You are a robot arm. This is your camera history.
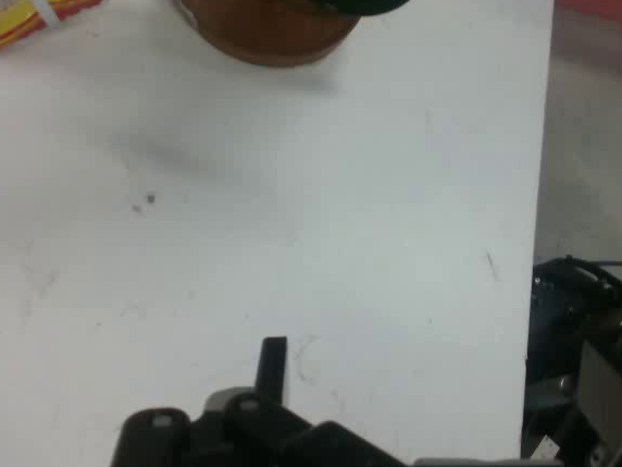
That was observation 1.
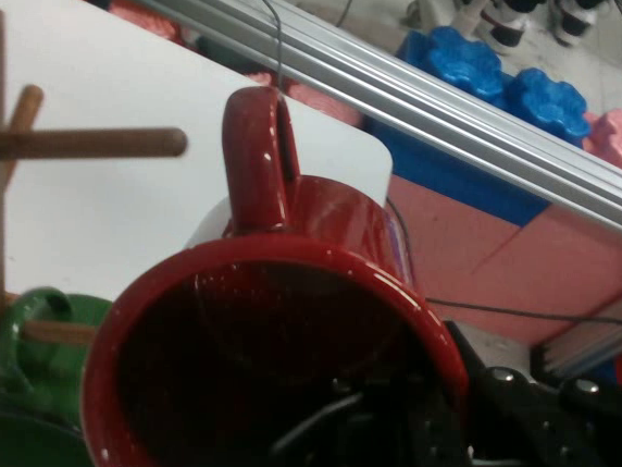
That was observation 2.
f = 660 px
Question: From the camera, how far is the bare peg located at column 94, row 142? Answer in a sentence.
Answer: Seen from the camera, the bare peg located at column 94, row 142 lies at a depth of 197 mm.

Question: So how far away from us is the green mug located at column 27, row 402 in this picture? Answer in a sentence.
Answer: Relative to the camera, the green mug located at column 27, row 402 sits at a depth of 310 mm.

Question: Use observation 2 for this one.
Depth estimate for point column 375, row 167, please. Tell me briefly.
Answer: The depth at point column 375, row 167 is 675 mm.

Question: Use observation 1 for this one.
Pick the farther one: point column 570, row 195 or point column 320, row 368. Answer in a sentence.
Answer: Comparing point column 320, row 368 and point column 570, row 195, the more distant object is point column 570, row 195.

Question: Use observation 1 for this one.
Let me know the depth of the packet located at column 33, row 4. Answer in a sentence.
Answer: In camera coordinates, the packet located at column 33, row 4 has a depth of 442 mm.

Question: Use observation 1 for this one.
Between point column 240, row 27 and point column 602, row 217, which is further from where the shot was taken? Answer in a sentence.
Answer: Checking point column 602, row 217 against point column 240, row 27, the farther from the camera turns out to be point column 602, row 217.

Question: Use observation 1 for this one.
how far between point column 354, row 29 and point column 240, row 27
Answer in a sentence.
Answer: Point column 354, row 29 and point column 240, row 27 are 90 mm apart.

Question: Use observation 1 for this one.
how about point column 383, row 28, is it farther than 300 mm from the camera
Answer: yes

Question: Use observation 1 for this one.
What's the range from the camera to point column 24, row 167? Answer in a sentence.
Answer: From the lens, point column 24, row 167 is about 427 mm away.

